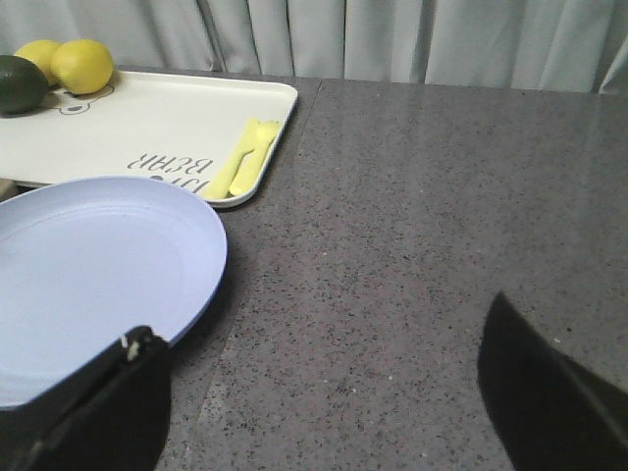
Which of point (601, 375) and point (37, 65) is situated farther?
point (37, 65)

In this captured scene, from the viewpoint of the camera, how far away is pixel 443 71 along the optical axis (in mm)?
664

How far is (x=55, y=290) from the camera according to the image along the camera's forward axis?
37.3 centimetres

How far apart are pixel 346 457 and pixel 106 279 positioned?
0.751 feet

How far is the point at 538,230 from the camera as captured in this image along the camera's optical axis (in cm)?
42.8

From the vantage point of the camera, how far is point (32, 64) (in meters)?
0.58

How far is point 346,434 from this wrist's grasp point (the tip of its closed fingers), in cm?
19.2

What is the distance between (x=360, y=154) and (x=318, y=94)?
16.0cm

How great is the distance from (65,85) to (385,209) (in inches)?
17.51

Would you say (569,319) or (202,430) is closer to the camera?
(202,430)

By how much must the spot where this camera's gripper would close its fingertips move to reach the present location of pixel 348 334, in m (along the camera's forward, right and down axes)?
(0.224, 0.024, 0.046)

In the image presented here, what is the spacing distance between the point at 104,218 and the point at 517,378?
40.8 cm

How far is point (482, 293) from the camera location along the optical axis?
37.0 cm

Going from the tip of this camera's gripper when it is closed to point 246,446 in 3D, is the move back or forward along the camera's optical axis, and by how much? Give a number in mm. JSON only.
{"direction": "forward", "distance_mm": 163}

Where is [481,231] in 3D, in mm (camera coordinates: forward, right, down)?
(427, 150, 6)

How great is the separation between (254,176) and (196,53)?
327 millimetres

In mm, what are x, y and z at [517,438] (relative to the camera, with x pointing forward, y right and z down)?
(98, 41, 43)

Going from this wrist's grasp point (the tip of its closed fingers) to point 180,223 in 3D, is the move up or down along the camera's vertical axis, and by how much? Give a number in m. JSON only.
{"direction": "up", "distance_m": 0.033}

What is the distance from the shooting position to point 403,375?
0.32m

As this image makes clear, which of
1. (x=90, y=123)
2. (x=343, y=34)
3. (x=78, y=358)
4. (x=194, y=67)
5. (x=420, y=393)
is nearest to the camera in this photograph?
(x=420, y=393)

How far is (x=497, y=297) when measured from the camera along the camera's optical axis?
1.202 feet

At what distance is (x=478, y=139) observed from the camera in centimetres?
55.2

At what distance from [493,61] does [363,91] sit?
0.17 m

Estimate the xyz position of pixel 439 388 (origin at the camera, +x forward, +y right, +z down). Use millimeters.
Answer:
(308, 81, 104)

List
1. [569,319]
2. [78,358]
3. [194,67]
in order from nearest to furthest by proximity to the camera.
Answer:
1. [78,358]
2. [569,319]
3. [194,67]

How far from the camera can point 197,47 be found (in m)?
0.70

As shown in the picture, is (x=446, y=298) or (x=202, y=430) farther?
(x=446, y=298)
